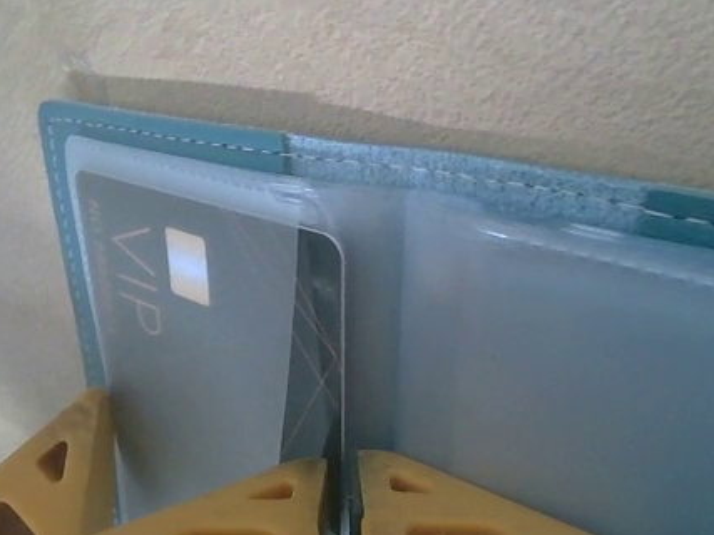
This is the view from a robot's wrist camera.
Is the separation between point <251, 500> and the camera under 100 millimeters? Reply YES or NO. YES
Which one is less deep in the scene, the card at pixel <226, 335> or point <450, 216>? point <450, 216>
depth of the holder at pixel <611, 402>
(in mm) 71 millimeters
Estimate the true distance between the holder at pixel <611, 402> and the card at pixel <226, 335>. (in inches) 2.2 inches
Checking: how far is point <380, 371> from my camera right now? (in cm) 8.8 centimeters
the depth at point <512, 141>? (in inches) 2.9 inches
